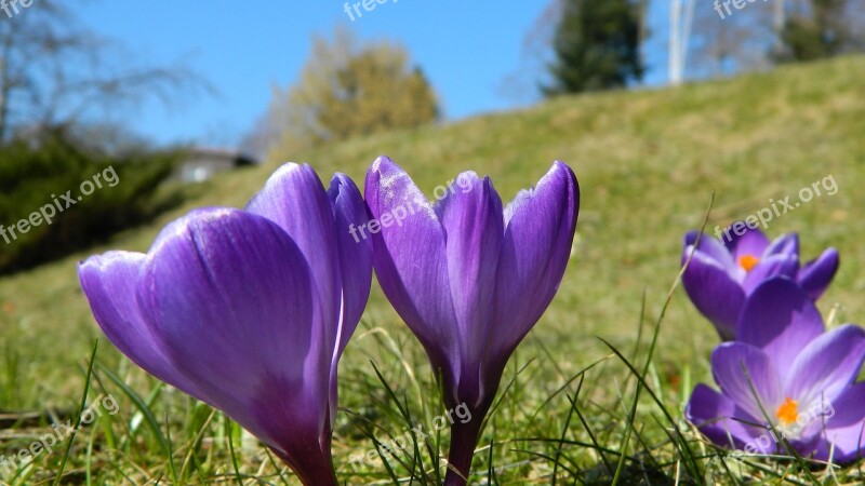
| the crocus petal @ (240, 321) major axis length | 42 mm. |
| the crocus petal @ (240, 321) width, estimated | 26 mm. |
